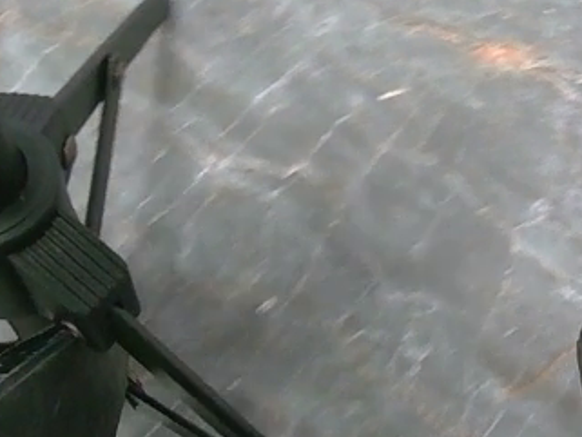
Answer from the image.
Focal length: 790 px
Q1. For this image, determine the depth of point 271,203. No need to be exact.
A1. 8 inches.

Q2. Give the depth of point 49,296 relative to the camera. No need to be exact.
A2. 4 inches.

Q3. Next: point 155,167 or point 173,367, which is closer to the camera?
A3. Point 173,367.

Q4. What is the distance between the camera and point 541,401? No need to be exact.
A4. 7 inches.

Q5. please estimate depth for point 254,334
No need to be exact.
A5. 7 inches.

Q6. Guess how far point 575,372 is from the lens. No need to be exact.
A6. 7 inches.

